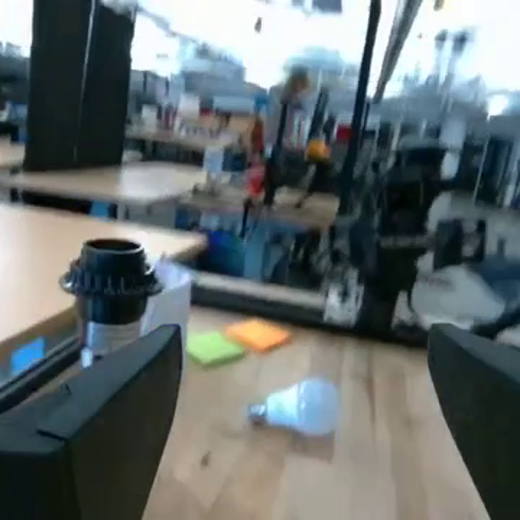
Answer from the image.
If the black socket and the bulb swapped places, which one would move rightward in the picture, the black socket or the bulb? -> the black socket
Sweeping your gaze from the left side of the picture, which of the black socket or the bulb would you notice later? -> the bulb
